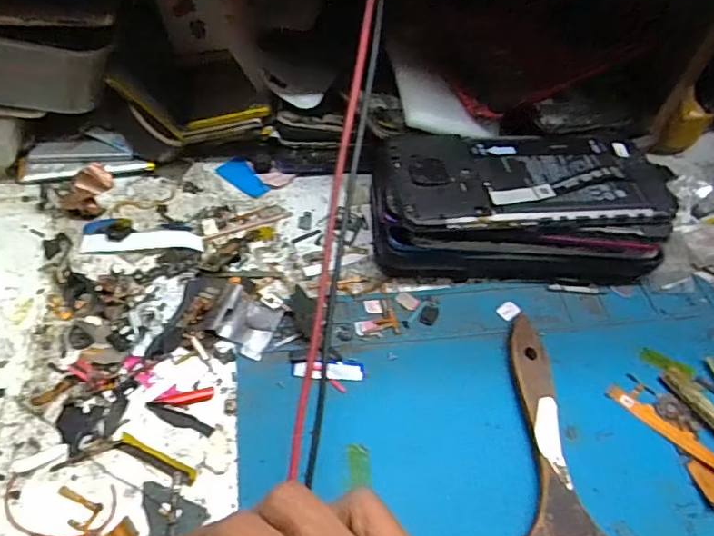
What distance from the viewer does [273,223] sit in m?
0.348

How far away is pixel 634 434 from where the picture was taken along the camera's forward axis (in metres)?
0.282

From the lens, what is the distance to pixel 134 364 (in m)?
0.276

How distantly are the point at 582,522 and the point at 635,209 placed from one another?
166mm

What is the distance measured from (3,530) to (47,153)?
0.753ft

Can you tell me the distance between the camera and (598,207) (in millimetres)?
300

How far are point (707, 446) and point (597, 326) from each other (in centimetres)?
8.0

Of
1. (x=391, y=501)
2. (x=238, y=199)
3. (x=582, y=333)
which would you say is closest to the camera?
(x=391, y=501)

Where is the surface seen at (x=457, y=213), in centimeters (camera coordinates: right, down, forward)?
(5.2, -2.8, 28.4)

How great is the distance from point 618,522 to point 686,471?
0.050 meters

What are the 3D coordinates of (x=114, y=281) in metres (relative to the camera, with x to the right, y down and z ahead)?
(-0.137, 0.007, 0.297)

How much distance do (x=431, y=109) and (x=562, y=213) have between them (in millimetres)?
98

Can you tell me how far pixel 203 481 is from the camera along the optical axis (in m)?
0.246

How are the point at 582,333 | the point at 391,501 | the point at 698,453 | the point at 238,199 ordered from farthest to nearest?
the point at 238,199 > the point at 582,333 > the point at 698,453 > the point at 391,501

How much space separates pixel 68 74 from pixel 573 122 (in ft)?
1.011

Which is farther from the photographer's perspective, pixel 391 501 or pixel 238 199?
pixel 238 199

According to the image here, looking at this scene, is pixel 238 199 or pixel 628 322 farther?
pixel 238 199

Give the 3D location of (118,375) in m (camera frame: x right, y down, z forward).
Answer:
(-0.122, 0.055, 0.271)

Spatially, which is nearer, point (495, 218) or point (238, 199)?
point (495, 218)

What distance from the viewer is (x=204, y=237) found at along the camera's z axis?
33.1 centimetres

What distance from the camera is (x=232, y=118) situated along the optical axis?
1.149ft

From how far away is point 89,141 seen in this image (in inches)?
13.76

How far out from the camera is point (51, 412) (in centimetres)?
25.7
